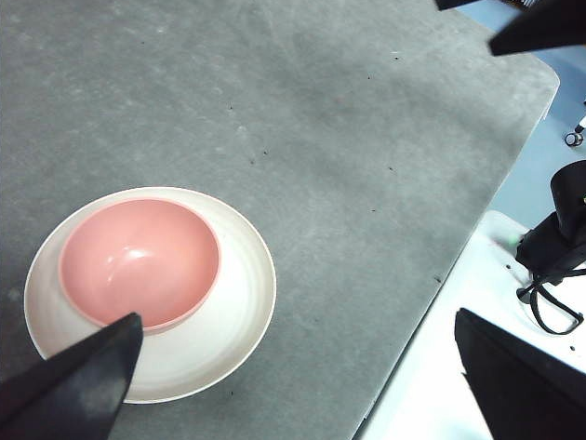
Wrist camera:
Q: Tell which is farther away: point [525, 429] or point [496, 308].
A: Point [496, 308] is further away.
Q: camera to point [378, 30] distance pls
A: 749 millimeters, roughly.
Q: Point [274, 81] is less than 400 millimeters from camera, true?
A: no
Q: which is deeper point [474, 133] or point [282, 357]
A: Probably point [474, 133].
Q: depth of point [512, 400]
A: 93 millimeters or so.
